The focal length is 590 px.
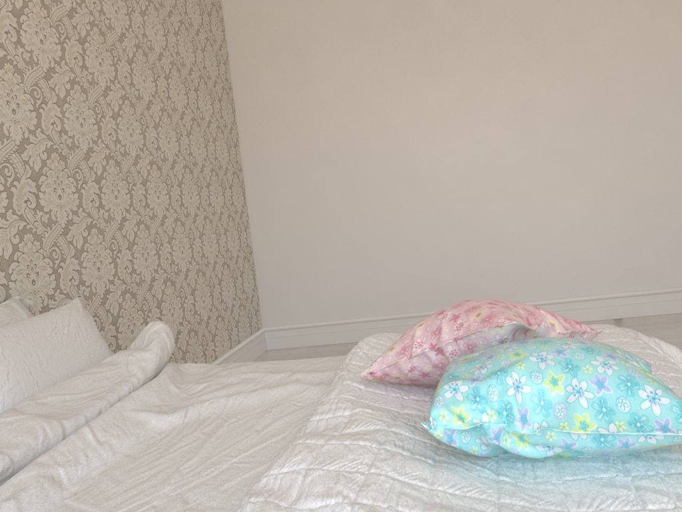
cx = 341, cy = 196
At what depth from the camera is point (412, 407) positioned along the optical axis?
42.7 inches

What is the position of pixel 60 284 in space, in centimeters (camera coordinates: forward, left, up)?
(210, 100, -31)

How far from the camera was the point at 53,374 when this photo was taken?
1.47m

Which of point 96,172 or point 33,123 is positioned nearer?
point 33,123

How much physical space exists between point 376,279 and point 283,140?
3.79ft

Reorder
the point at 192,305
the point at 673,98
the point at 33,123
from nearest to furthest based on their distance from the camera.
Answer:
1. the point at 33,123
2. the point at 192,305
3. the point at 673,98

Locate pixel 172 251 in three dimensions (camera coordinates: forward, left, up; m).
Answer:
(2.95, 0.85, -0.27)

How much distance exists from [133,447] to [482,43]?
133 inches

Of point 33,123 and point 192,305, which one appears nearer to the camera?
point 33,123

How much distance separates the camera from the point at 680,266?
363cm

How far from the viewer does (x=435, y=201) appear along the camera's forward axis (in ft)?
12.8

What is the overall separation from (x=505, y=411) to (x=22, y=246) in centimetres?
171

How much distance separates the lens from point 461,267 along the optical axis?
12.7 feet

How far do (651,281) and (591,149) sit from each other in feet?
2.94

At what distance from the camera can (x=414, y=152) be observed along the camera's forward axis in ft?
12.9

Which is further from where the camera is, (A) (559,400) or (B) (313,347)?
(B) (313,347)

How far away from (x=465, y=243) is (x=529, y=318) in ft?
9.12

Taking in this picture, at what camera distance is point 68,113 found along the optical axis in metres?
2.27

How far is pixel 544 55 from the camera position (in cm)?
378

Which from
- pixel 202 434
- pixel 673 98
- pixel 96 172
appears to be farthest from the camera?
pixel 673 98

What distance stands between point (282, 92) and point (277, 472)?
3.50 meters

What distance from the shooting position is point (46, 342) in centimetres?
152

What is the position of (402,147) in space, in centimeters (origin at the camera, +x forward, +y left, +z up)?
(394, -41, 33)
